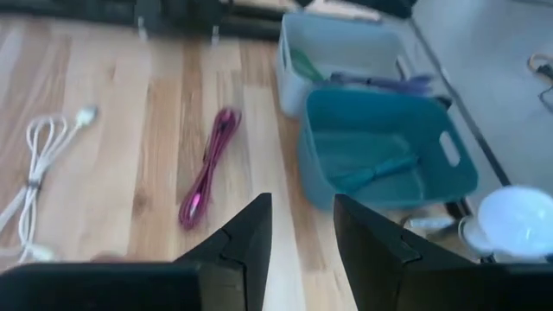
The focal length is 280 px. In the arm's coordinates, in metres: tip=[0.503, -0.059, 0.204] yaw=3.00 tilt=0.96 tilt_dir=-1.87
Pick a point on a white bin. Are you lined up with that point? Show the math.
White bin: at (348, 46)
Spot straight below the gripper: (240, 287)
Gap right in the image: about 0.139 m
Gap up in the image: about 0.354 m
Image right, in the arm's axes = (cos(yaw), sin(yaw)) = (cos(3.00), sin(3.00)) = (-0.990, 0.141)
Image up, in the arm's axes = (-sin(yaw), cos(yaw)) = (-0.141, -0.990)
Move = gap right * image right + gap up * image up = 0.139 * (-0.990, 0.141) + 0.354 * (-0.141, -0.990) = (-0.188, -0.331) m
New position = tip + move = (0.503, -0.059) + (-0.188, -0.331) = (0.315, -0.390) m
Length of the move = sqrt((-0.188)^2 + (-0.331)^2) = 0.381 m
Lined up (within 0.02 m)? 0.381 >= 0.02, so no
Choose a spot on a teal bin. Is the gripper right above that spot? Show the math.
Teal bin: at (377, 156)
Spot straight below the gripper: (240, 287)
Gap right in the image: about 0.179 m
Gap up in the image: about 0.177 m
Image right, in the arm's axes = (cos(yaw), sin(yaw)) = (cos(3.00), sin(3.00)) = (-0.990, 0.141)
Image up, in the arm's axes = (-sin(yaw), cos(yaw)) = (-0.141, -0.990)
Move = gap right * image right + gap up * image up = 0.179 * (-0.990, 0.141) + 0.177 * (-0.141, -0.990) = (-0.202, -0.150) m
New position = tip + move = (0.503, -0.059) + (-0.202, -0.150) = (0.301, -0.209) m
Length of the move = sqrt((-0.202)^2 + (-0.150)^2) = 0.252 m
Lined up (within 0.02 m)? 0.252 >= 0.02, so no
